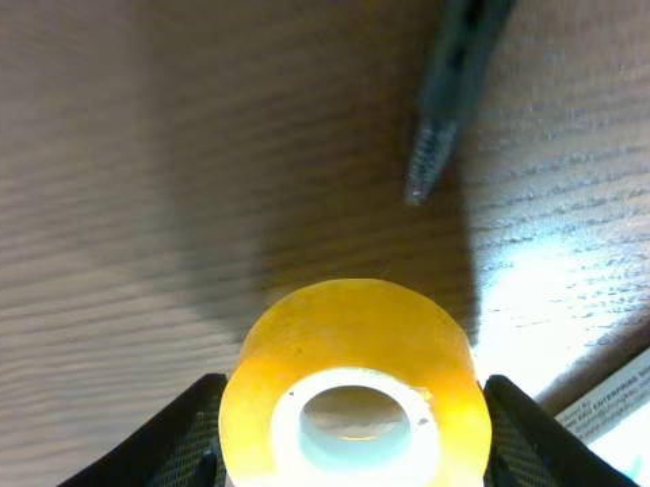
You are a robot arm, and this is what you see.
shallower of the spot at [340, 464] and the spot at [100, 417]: The spot at [340, 464]
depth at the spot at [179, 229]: 100 mm
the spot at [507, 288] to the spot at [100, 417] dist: 118 mm
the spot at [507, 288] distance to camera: 94 mm
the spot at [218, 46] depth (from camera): 82 mm
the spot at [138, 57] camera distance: 85 mm
